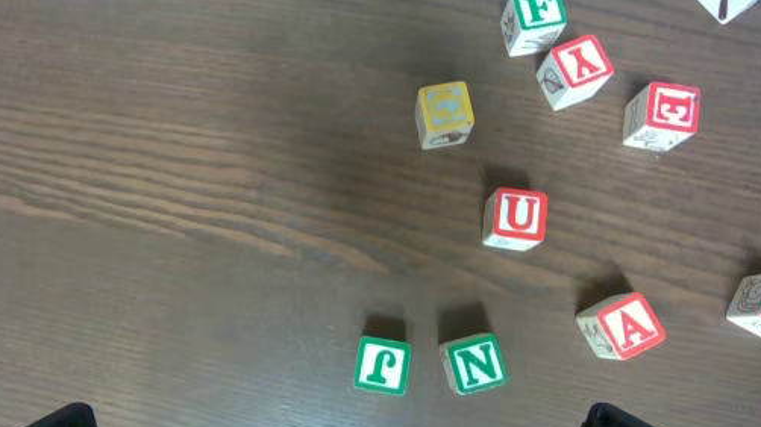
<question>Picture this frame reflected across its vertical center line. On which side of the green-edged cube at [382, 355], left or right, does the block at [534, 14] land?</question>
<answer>left</answer>
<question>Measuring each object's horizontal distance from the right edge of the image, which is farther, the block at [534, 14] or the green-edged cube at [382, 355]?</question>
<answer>the green-edged cube</answer>
